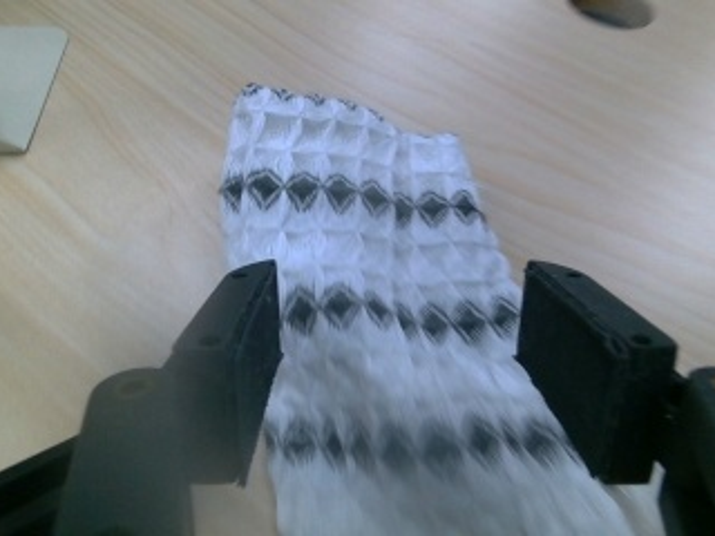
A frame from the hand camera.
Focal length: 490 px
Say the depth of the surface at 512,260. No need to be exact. About 18 cm
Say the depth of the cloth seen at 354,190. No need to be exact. About 17 cm
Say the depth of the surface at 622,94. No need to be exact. About 24 cm
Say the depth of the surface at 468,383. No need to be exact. About 14 cm
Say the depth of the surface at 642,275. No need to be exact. About 18 cm
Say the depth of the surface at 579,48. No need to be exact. About 26 cm
